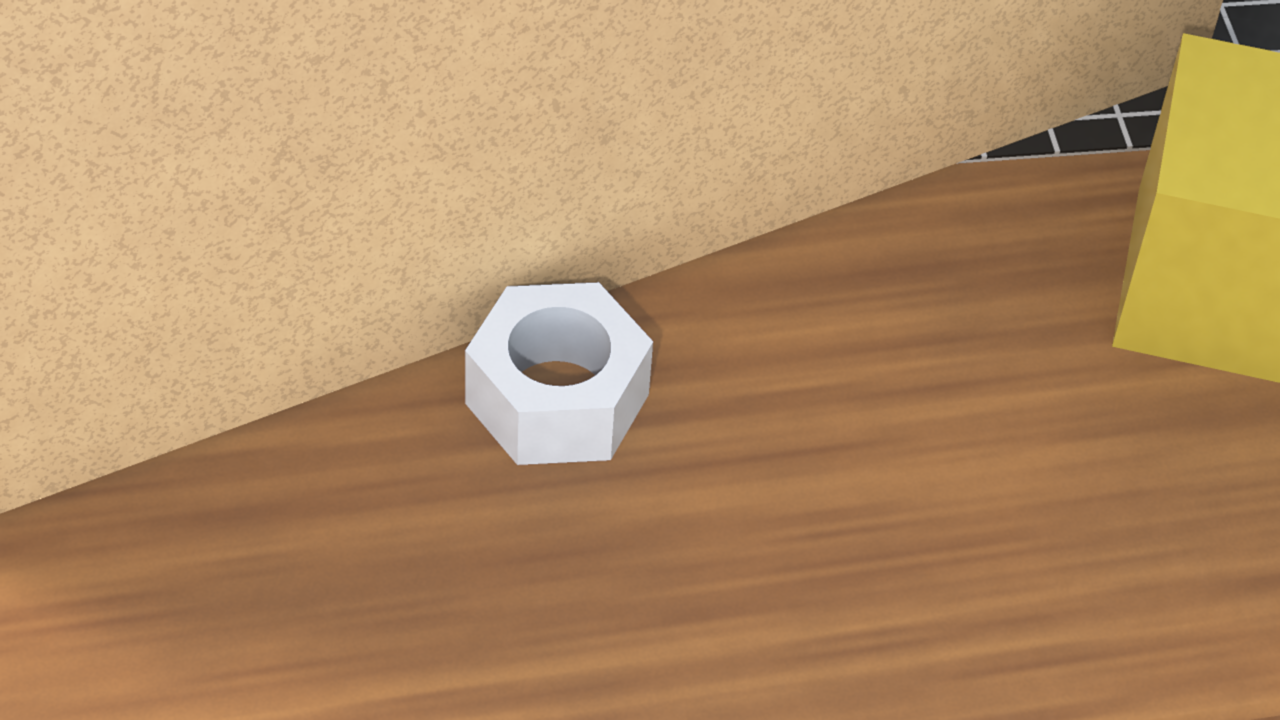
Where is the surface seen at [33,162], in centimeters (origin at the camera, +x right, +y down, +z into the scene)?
(-10.2, -3.3, 44.8)

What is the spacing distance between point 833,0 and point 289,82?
0.116m

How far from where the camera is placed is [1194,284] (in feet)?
1.752

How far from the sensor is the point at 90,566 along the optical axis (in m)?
0.506

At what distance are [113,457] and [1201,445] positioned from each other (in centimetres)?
21.6

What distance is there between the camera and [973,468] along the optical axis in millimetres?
531

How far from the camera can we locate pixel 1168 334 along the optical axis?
54.7 centimetres

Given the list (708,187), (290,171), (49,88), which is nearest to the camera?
(49,88)

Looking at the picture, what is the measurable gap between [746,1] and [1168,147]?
0.294ft

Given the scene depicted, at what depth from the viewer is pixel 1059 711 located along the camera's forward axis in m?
0.496

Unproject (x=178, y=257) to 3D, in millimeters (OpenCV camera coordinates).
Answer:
(-84, -19, 483)

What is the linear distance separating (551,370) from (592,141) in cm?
5.2

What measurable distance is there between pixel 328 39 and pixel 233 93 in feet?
0.062

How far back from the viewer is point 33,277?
468mm

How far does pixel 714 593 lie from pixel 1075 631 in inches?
2.72

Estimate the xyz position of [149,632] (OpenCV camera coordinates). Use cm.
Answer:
(-9.1, 5.1, 49.7)

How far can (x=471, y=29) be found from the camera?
0.477 m

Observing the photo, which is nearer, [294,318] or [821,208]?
[294,318]

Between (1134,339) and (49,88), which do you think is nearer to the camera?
(49,88)

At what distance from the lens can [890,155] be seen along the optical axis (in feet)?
1.865

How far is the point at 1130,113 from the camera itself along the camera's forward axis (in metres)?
0.595

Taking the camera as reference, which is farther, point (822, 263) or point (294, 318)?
point (822, 263)

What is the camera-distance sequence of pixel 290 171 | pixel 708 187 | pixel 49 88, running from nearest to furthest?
pixel 49 88
pixel 290 171
pixel 708 187
